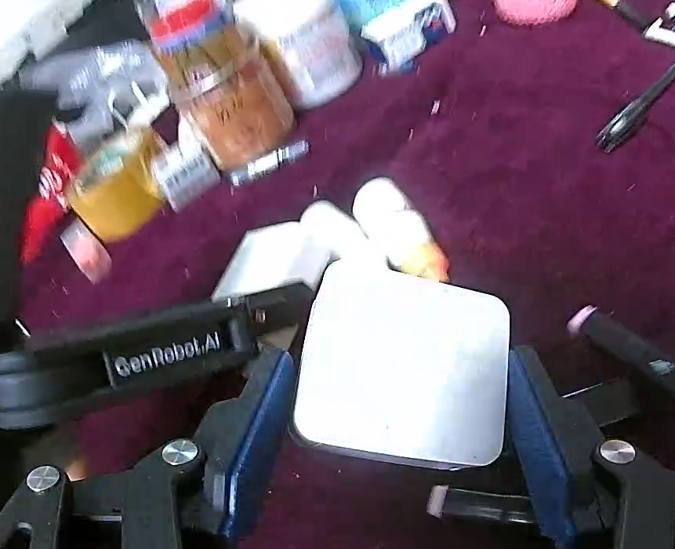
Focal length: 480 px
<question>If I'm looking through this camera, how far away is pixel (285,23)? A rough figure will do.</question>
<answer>Roughly 34 centimetres.</answer>
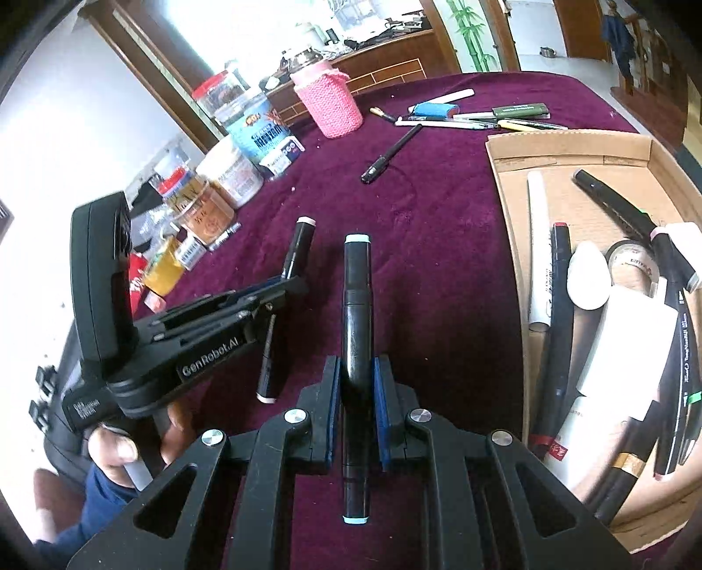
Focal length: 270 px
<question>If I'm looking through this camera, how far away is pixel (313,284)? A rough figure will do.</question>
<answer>Roughly 30 centimetres.</answer>
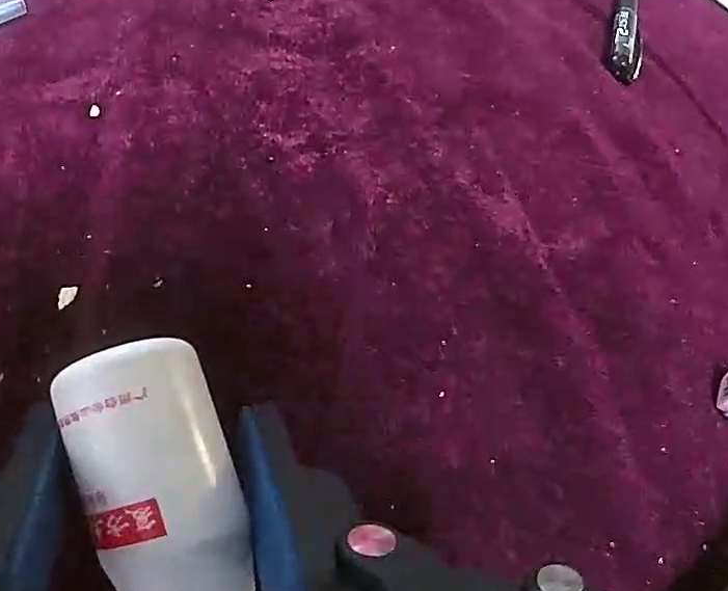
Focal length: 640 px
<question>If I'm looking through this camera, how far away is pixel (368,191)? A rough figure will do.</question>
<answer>Roughly 16 centimetres.</answer>
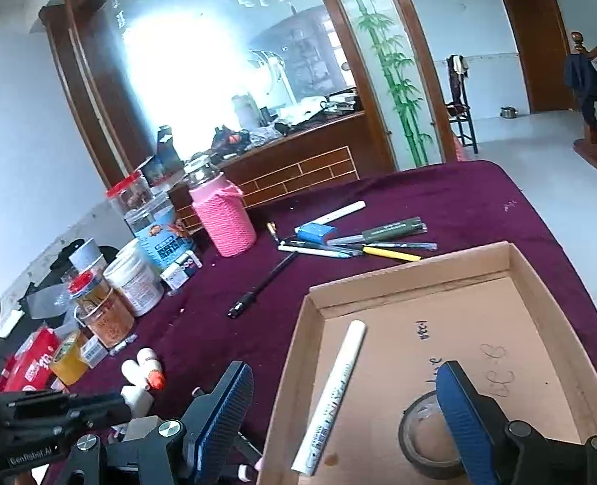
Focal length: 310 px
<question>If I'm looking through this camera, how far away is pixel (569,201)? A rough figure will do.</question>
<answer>Roughly 141 centimetres.</answer>
